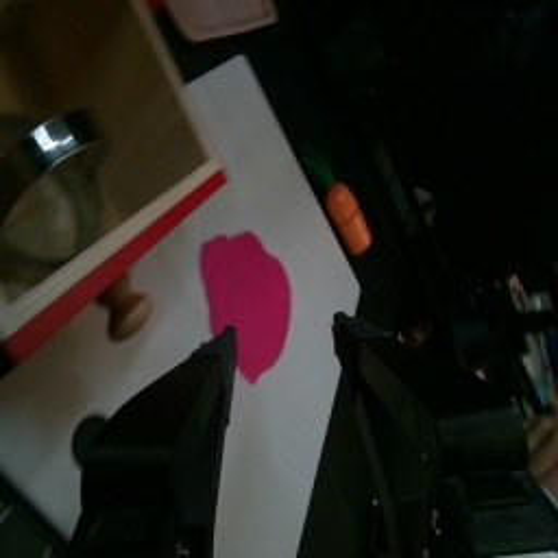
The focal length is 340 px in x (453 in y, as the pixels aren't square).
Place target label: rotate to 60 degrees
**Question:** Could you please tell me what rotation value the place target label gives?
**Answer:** The label gives a rotation of 60 degrees.

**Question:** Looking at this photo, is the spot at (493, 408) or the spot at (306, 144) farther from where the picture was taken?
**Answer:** spot at (306, 144)

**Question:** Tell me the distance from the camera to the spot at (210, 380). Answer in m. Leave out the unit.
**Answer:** 0.101

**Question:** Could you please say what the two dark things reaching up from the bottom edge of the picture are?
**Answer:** They are the fingers of the gripper.

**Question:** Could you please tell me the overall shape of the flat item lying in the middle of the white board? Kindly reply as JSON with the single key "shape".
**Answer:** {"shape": "irregular oval"}

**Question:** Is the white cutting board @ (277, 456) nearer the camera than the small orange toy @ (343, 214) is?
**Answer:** yes

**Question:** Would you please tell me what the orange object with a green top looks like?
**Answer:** A toy carrot

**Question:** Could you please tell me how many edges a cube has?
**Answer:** Twelve edges

